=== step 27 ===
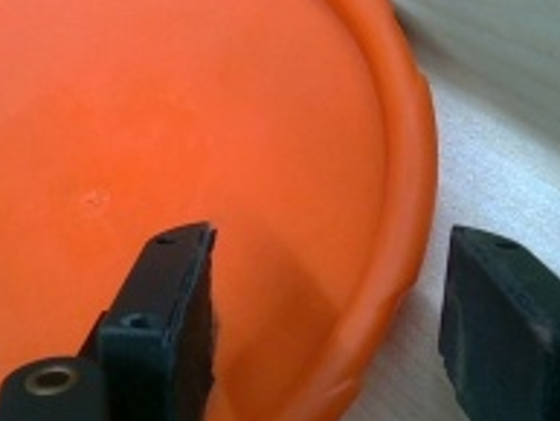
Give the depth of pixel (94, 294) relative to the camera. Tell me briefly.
13.2 centimetres or so.
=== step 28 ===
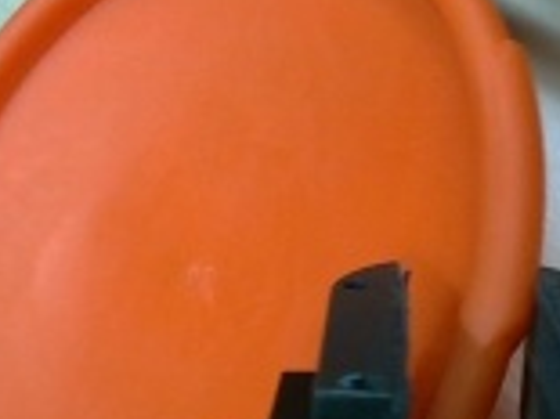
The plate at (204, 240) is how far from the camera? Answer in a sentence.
It's 14.7 centimetres away.
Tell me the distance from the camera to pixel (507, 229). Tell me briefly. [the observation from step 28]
Looks like 9.0 centimetres.
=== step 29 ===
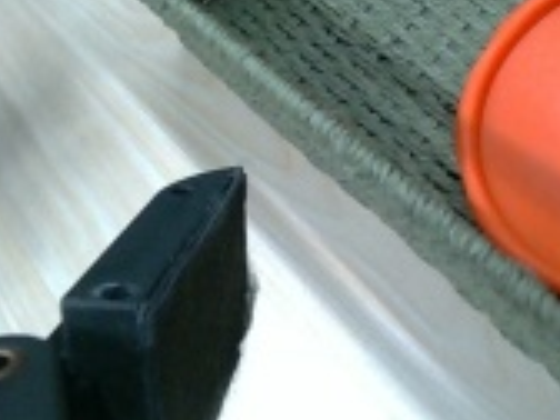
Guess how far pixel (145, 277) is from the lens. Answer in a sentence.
The depth is 7.5 centimetres.
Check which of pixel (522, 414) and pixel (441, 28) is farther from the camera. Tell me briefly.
Pixel (441, 28), I'd say.
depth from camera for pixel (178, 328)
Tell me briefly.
Somewhere near 7.7 centimetres.
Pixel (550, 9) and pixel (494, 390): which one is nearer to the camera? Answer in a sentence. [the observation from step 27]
Pixel (494, 390) is nearer the lens.
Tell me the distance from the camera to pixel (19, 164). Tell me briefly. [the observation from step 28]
Close to 18.1 centimetres.
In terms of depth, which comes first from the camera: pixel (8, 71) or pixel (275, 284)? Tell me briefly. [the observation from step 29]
Going with pixel (275, 284).
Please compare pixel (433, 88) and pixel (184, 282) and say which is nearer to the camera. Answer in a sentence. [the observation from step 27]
The nearer one is pixel (184, 282).
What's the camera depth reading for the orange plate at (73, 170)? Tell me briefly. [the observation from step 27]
14.5 centimetres.
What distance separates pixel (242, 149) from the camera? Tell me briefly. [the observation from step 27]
13.8 centimetres from the camera.
